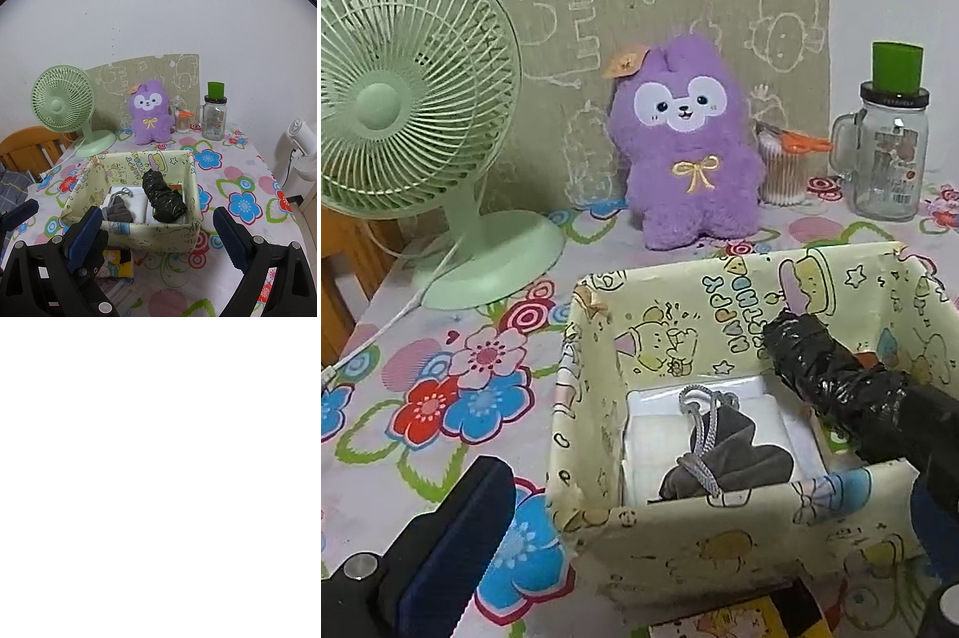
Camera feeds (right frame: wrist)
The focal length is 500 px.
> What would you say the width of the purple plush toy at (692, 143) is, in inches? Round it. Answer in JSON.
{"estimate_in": 6}
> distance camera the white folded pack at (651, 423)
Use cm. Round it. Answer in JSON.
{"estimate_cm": 30}
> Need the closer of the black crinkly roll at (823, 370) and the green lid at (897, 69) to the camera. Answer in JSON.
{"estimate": "black crinkly roll"}
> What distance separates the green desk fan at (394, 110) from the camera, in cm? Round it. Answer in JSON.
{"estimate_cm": 28}
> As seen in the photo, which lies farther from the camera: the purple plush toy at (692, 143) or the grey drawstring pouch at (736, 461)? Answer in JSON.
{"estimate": "purple plush toy"}
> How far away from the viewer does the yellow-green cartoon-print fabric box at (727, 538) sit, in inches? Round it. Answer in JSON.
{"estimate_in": 6}
